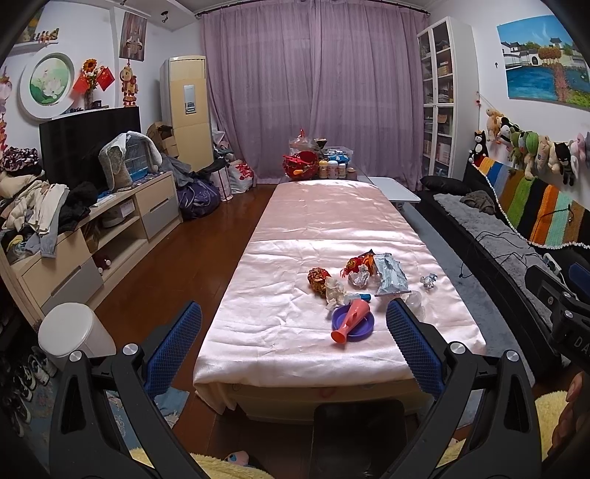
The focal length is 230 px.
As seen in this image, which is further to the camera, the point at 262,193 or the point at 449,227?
the point at 262,193

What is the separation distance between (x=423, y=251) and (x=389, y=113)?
2.27 metres

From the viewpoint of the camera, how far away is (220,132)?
2379 millimetres

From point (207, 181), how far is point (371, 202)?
1.73 metres

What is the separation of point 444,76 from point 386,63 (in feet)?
2.37

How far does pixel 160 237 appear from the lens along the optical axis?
5.117 ft

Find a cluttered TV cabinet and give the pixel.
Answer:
(96, 236)

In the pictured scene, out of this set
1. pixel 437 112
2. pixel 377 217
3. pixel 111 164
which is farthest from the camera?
pixel 437 112

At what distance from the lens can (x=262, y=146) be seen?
8.252 ft

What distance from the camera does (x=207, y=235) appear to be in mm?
1615

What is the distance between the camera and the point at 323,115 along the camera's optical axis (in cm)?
224.2

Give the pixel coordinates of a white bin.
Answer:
[71, 334]

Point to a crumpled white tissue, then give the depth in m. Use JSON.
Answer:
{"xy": [335, 289], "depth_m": 0.433}

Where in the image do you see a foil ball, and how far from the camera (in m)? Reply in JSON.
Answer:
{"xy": [428, 280], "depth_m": 0.445}

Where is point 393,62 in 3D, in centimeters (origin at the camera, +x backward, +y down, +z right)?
(-184.6, -200.2, 111.8)

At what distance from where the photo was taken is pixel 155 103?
187.7cm

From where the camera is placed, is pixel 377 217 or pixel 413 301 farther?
pixel 377 217

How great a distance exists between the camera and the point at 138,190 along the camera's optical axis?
1266 mm

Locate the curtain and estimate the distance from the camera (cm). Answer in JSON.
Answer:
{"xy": [319, 114], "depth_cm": 223.7}

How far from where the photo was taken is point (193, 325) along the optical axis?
0.10 metres

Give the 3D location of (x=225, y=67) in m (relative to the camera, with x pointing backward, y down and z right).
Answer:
(-2.005, -1.985, -0.821)

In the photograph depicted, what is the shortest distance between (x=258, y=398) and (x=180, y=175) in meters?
1.96

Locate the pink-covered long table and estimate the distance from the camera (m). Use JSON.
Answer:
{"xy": [295, 317], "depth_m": 0.413}
